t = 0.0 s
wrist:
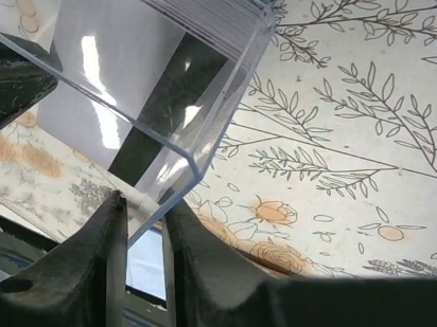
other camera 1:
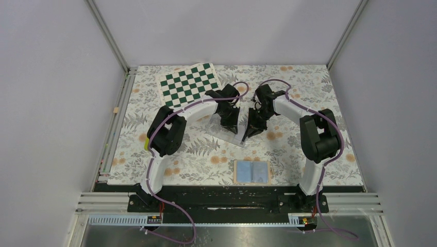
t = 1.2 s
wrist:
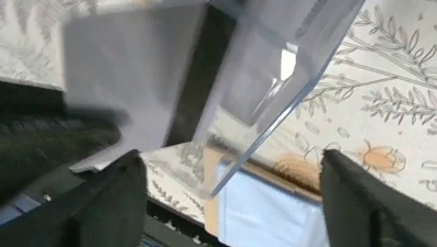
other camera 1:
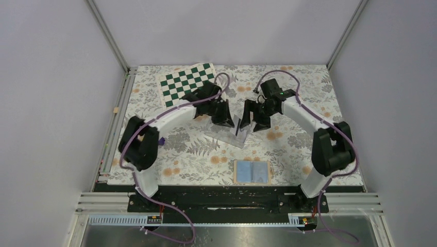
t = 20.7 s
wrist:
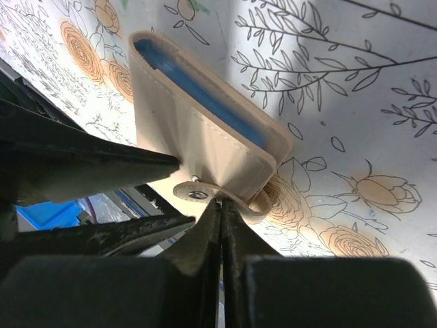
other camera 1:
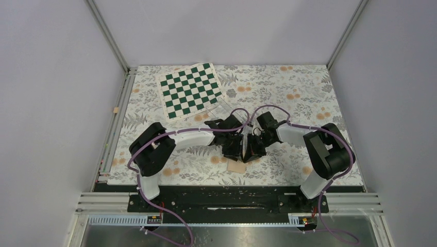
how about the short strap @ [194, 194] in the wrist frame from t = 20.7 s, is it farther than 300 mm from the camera No.
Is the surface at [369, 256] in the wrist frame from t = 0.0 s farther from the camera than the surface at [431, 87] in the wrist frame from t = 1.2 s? Yes.
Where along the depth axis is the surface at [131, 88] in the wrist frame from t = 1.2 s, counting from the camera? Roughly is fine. 141 mm.
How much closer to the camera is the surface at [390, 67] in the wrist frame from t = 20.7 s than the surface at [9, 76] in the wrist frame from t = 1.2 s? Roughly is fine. 300 mm.
